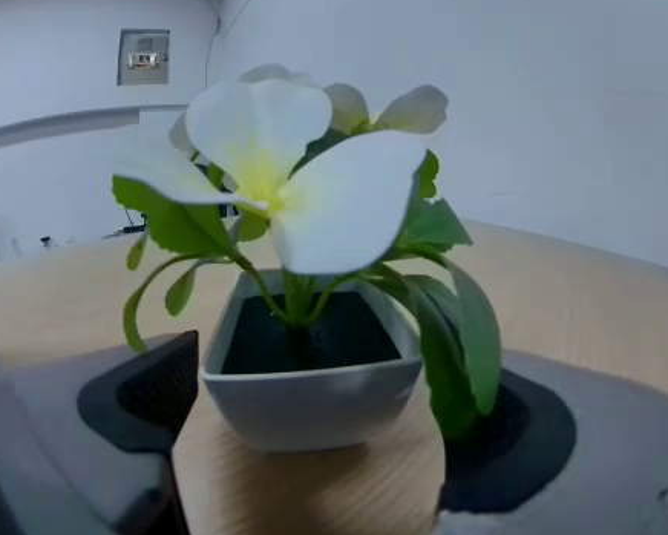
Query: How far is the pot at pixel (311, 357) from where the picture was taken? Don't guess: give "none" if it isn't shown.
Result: It's about 89 millimetres away.
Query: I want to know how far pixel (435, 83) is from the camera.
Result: Close to 447 millimetres.
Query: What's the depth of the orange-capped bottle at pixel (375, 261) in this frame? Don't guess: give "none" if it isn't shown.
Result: none
